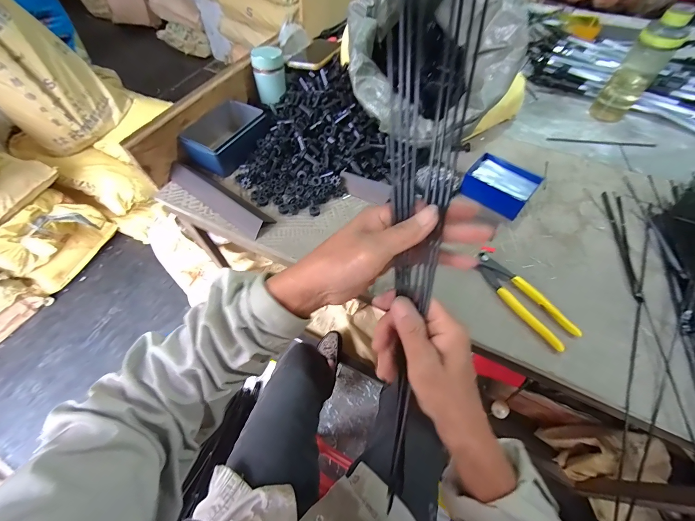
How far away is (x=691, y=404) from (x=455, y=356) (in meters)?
0.373

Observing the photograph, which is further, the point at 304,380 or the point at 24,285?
the point at 24,285

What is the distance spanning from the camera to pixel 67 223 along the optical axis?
135.2 cm

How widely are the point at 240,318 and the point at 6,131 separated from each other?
2.320 m

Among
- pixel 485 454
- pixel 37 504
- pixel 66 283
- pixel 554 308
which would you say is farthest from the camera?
pixel 66 283

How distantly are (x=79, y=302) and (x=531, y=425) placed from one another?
6.534 ft

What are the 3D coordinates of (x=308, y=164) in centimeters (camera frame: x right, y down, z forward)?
(-7.6, -18.5, 57.5)

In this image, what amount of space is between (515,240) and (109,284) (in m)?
1.751

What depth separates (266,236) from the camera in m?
0.500

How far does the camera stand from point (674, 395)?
358 millimetres

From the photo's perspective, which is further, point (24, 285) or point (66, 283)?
point (66, 283)

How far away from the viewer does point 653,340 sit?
0.394 m

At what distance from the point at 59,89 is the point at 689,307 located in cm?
207.1

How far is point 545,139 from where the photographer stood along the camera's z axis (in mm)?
658

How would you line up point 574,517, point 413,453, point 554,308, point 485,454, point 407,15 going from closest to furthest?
point 485,454 < point 554,308 < point 413,453 < point 407,15 < point 574,517

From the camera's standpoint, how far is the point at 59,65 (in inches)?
49.02

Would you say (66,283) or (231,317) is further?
(66,283)

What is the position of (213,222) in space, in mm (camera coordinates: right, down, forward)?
(-236, -67, 525)

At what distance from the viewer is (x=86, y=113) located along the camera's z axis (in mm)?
1398

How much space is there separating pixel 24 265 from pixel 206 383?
164.1 centimetres

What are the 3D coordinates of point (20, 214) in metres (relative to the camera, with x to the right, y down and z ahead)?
(-1.380, -0.194, 1.253)

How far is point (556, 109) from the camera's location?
0.715 metres

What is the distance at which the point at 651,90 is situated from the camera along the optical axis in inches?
26.46
